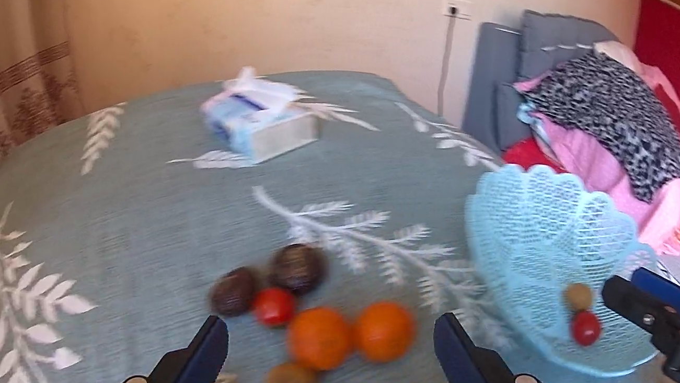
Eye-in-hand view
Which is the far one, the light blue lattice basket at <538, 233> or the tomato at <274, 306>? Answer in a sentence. Of the light blue lattice basket at <538, 233> and the tomato at <274, 306>, the more distant from the viewpoint is the light blue lattice basket.
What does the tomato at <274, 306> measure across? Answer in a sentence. The tomato at <274, 306> has a width of 1.1 inches.
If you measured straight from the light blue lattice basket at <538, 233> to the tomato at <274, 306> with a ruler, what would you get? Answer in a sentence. A string stretched from the light blue lattice basket at <538, 233> to the tomato at <274, 306> would measure 10.3 inches.
